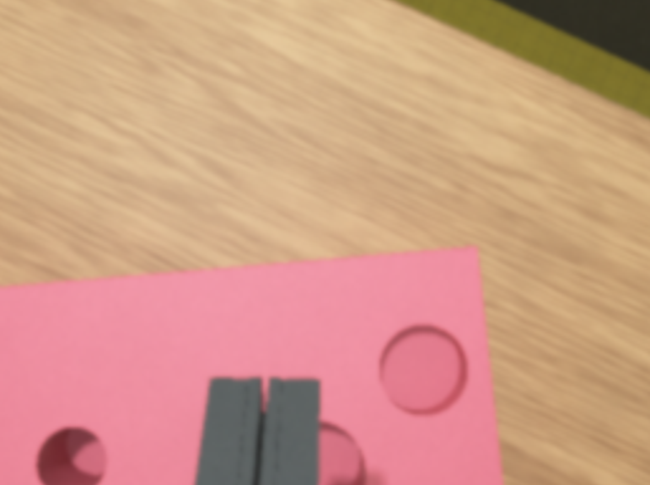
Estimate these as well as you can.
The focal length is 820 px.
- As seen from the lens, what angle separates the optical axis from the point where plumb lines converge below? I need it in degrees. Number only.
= 4
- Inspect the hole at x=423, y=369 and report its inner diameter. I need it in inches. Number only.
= 1.2
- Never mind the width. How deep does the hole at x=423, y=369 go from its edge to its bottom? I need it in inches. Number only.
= 0.6
